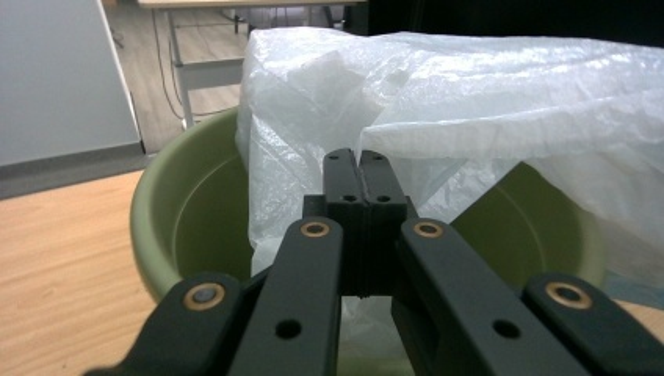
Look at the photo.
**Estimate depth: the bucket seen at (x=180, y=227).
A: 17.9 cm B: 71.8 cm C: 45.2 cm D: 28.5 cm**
A

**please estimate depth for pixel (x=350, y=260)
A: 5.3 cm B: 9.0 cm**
B

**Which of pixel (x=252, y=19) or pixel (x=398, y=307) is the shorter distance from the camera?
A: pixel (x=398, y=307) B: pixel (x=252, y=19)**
A

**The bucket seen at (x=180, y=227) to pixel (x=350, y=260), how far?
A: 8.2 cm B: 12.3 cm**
B

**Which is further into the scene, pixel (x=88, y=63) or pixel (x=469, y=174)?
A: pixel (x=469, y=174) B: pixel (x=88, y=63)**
B

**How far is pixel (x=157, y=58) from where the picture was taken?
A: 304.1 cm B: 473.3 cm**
A

